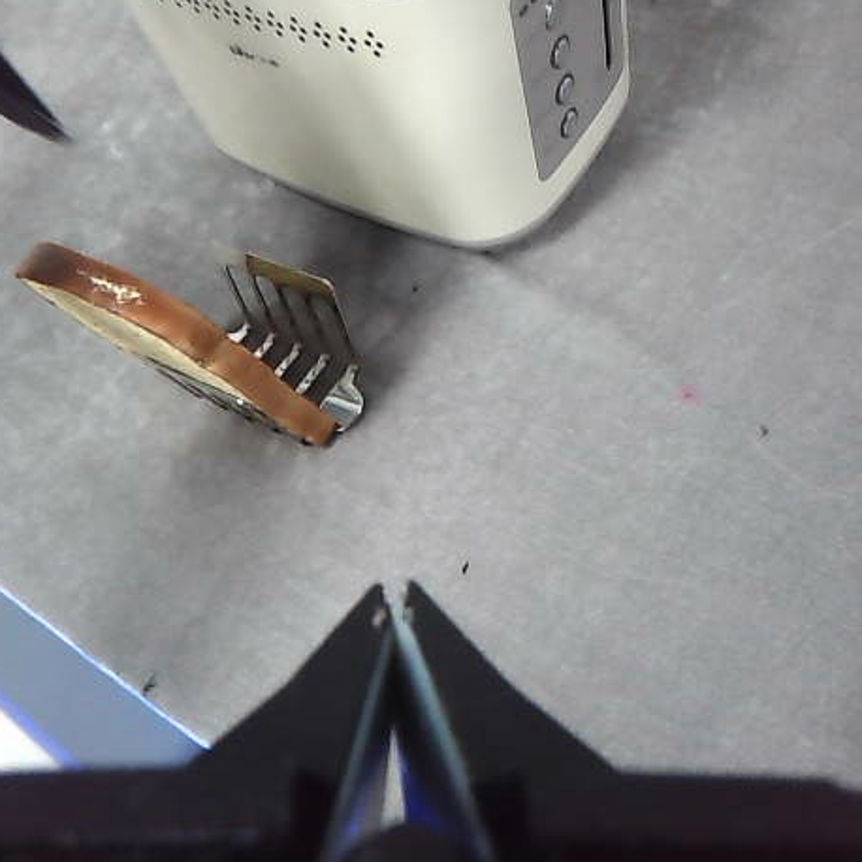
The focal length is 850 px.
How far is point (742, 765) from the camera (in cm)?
32.6
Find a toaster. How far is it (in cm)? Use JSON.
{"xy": [445, 115], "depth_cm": 36.5}
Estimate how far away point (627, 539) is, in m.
0.374
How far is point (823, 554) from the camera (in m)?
0.350
